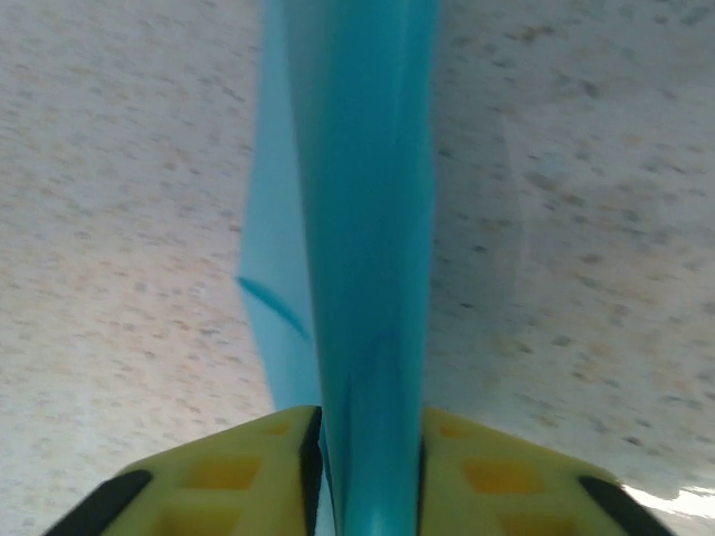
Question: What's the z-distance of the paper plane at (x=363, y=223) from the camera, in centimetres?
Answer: About 12.4 centimetres.

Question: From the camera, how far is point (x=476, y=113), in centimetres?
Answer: About 10.9 centimetres.

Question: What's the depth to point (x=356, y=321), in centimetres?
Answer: About 12.8 centimetres.

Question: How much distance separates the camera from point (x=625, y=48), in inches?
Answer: About 3.7 inches.

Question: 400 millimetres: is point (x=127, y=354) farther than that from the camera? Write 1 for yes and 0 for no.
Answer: 0

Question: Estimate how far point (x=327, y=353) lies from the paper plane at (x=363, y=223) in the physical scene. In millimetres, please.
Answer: About 41 millimetres.

